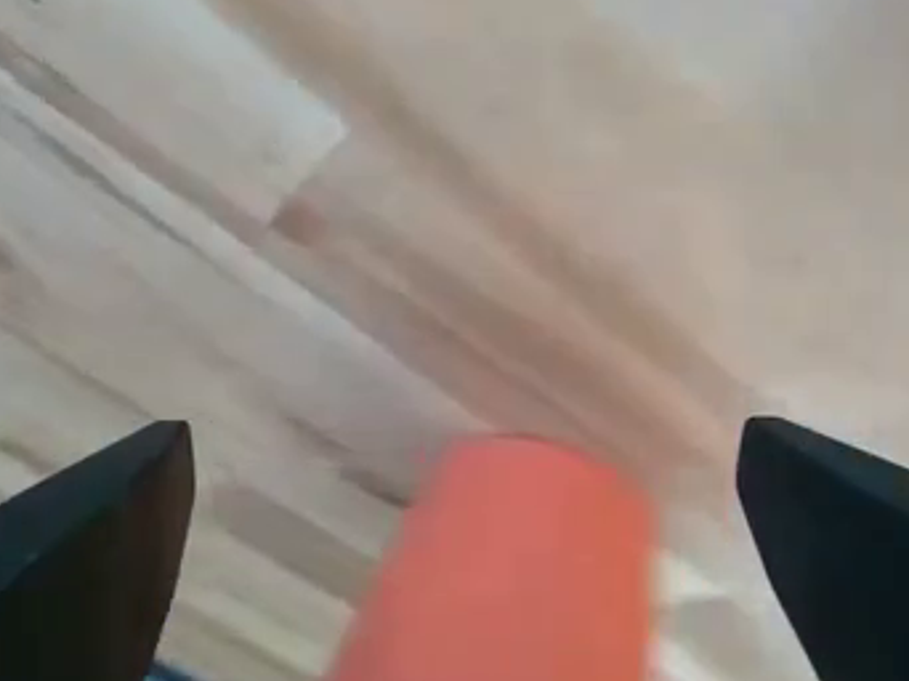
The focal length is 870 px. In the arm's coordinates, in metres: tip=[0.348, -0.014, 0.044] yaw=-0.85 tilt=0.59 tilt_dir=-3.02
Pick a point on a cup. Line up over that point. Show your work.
Cup: pixel (493, 607)
Where the gripper would land: (574, 200)
Gap right in the image ≈ 0.005 m (measured parallel to the ground, though from here the point appears left of the landing spot)
Gap up in the image ≈ -0.055 m
Image right, in the arm's axes = (cos(yaw), sin(yaw)) = (cos(-0.85), sin(-0.85)) = (0.660, -0.751)
Image up, in the arm's axes = (-sin(yaw), cos(yaw)) = (0.751, 0.660)
Move = gap right · image right + gap up · image up = 0.005 · (0.660, -0.751) + (-0.055) · (0.751, 0.660) = (-0.038, -0.040) m
Target = tip + move = (0.348, -0.014) + (-0.038, -0.040) = (0.310, -0.054) m
Length of the move = √((-0.038)² + (-0.040)²) = 0.055 m
Lined up to begin with (within 0.02 m)? 0.055 ≥ 0.02, so no
